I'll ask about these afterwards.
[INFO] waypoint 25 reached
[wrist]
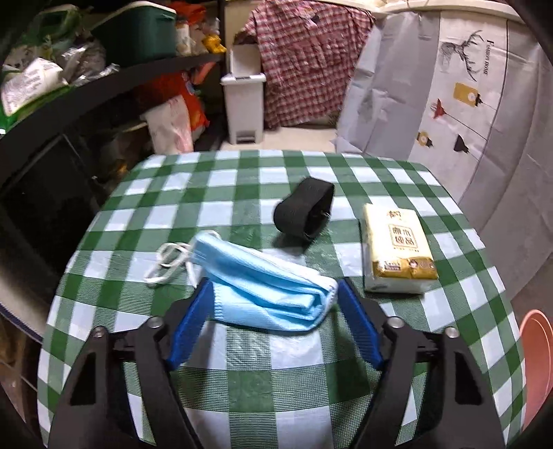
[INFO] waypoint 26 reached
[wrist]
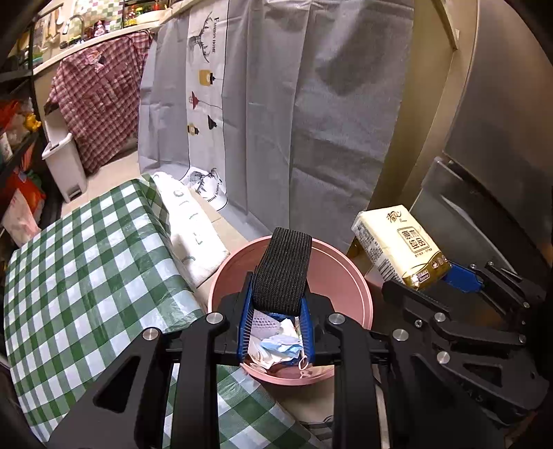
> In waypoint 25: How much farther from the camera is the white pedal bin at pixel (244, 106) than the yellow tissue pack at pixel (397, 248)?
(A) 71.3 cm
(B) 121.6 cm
(A)
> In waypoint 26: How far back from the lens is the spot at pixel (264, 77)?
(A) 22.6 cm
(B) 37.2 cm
(B)
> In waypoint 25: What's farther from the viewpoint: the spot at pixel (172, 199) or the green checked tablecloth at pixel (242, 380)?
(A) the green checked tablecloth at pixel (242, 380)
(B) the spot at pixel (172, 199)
(B)
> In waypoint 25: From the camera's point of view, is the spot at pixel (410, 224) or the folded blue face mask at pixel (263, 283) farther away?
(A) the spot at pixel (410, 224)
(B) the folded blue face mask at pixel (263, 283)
(A)
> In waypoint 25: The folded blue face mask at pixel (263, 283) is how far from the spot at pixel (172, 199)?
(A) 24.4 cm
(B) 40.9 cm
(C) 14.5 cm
(C)
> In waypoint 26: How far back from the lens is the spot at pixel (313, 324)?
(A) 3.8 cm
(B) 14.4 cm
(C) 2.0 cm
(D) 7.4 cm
(D)
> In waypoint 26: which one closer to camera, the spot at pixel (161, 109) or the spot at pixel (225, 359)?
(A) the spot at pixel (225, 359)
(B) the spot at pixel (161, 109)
(A)
